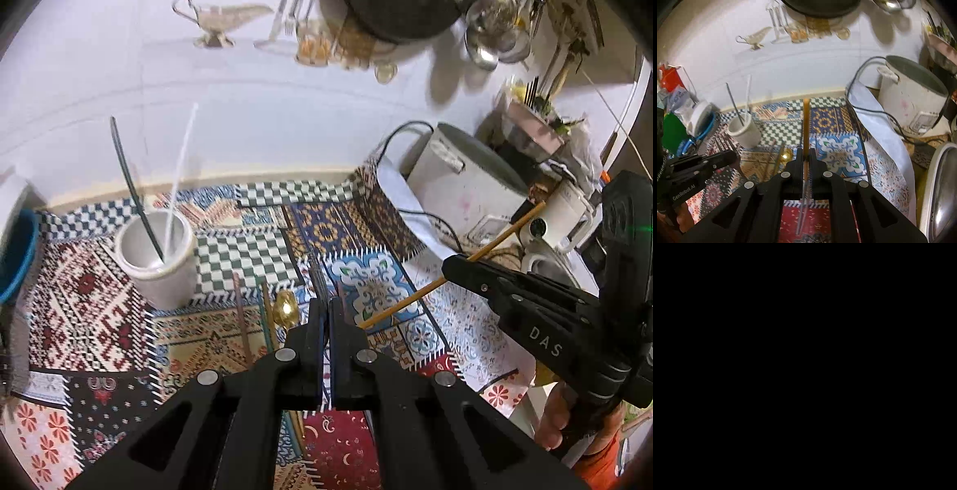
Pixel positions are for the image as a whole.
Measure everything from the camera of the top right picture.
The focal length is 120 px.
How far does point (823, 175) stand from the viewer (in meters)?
0.075

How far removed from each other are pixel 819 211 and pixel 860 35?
0.500 m

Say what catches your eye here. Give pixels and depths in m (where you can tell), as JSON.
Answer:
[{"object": "white cooker", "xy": [912, 101]}, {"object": "fork", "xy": [726, 141], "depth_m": 0.389}, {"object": "black cord", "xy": [857, 72]}, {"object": "yellow chopstick", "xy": [806, 123]}]

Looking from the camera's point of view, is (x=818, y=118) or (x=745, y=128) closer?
(x=745, y=128)

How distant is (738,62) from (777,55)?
0.504 ft

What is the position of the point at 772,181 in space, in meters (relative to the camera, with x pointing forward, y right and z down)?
(0.068, -0.021, 0.038)

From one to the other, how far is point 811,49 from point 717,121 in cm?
54.2

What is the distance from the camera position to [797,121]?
1.287ft

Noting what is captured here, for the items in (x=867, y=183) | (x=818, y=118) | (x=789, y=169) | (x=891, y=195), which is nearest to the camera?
(x=867, y=183)

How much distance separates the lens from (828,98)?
1.409ft

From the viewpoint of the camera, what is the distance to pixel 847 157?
27.7 centimetres

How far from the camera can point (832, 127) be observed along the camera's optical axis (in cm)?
35.2

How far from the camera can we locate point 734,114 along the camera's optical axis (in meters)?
0.477

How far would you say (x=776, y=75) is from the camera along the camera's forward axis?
0.379 metres

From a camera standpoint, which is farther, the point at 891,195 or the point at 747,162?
the point at 747,162

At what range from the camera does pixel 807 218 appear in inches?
7.54

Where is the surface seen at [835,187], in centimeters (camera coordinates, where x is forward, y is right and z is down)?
(6.2, 2.0, 4.0)

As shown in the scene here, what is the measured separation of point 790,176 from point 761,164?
0.885 ft
